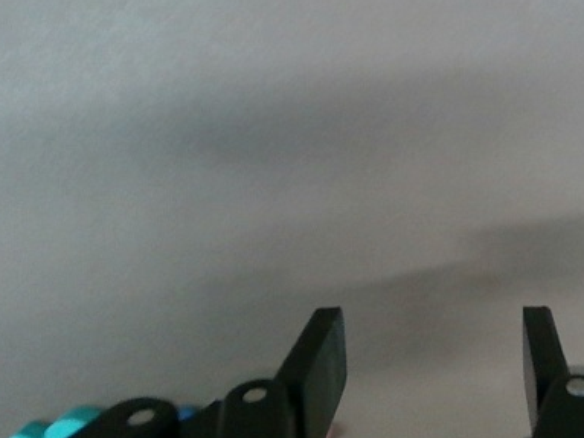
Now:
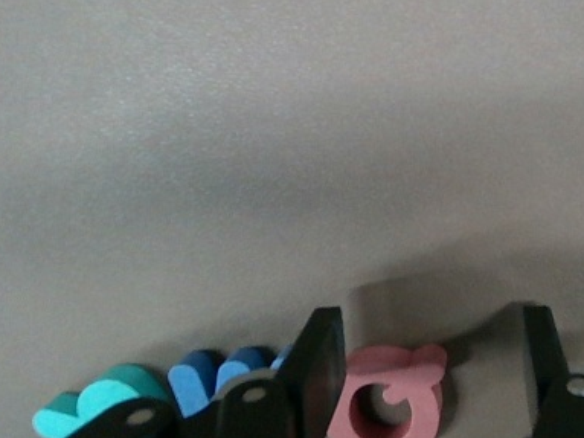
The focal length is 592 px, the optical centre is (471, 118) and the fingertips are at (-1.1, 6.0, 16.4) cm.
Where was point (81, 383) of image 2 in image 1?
[50, 416]
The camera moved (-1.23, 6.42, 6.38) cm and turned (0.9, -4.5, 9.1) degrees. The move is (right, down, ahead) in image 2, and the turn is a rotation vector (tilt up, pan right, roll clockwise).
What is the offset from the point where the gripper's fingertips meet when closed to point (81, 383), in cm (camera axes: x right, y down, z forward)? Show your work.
Same point in image 1: (50, 416)
Lens distortion: small
Without the rotation = (50, 416) rotated by (-0.9, 4.5, -9.1) degrees = (163, 470)
Shift in y = 470 - 383 = 87 px
Pixels from centre = 470 - 118 = 352 px
Depth = (focal length * move down - pixels from centre * move ahead) / shift = (592 * 6.42 - 352 * 6.38) / 87 = (3800.64 - 2245.76) / 87 = 1554.88 / 87 = 17.9 cm
Right of the camera ~ -12.0 cm
Down from the camera ~ 8.1 cm
Offset = (right, down, depth) - fingertips = (-12.0, 8.1, 17.9) - (-1.1, 6.0, 16.4) = (-10.9, 2.1, 1.5) cm
Between the fingers? no
